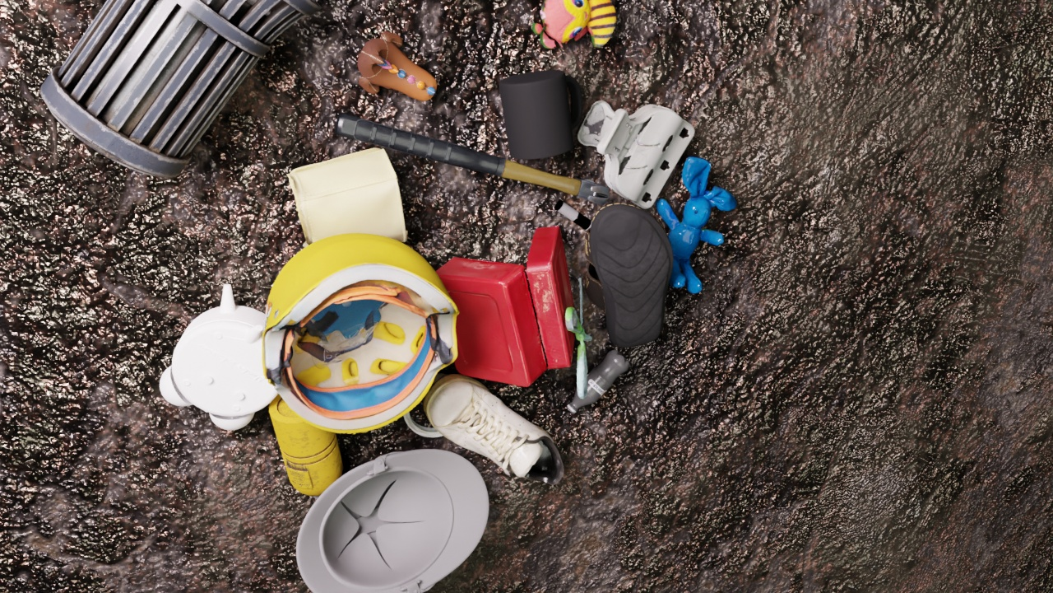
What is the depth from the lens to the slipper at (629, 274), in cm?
99.7
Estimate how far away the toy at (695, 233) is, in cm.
102.3
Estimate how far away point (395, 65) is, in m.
0.782
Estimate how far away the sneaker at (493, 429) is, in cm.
101.8
